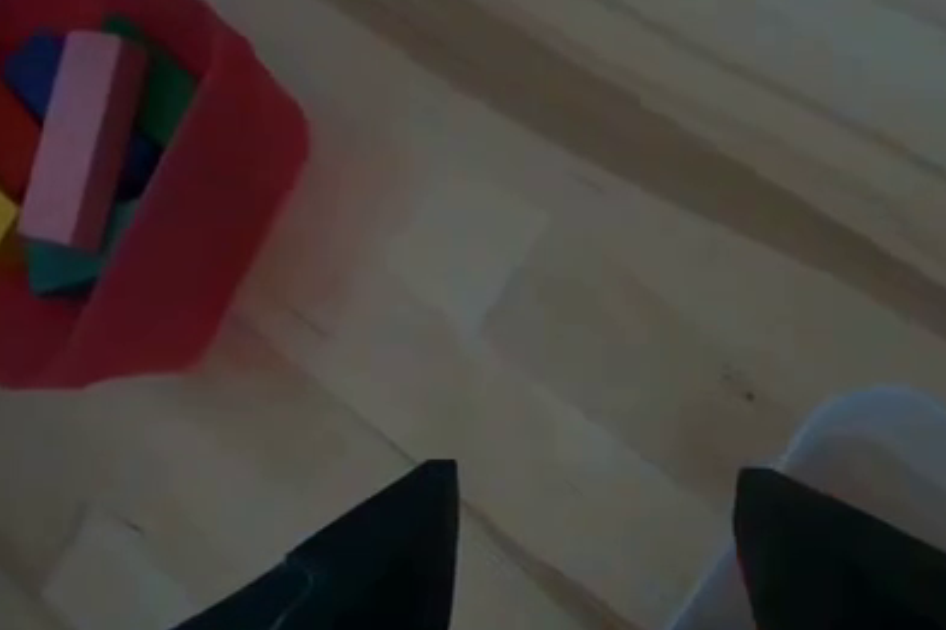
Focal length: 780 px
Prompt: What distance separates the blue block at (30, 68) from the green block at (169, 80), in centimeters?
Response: That's roughly 6cm.

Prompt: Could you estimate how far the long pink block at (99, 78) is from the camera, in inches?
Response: I'd estimate 11in.

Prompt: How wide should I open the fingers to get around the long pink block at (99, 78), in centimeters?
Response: That'd be about 3cm.

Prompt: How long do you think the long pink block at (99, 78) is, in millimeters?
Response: Maybe 74mm.

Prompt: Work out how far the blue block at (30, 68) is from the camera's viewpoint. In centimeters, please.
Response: The depth is 29cm.

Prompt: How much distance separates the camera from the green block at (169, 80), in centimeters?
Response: 28cm.

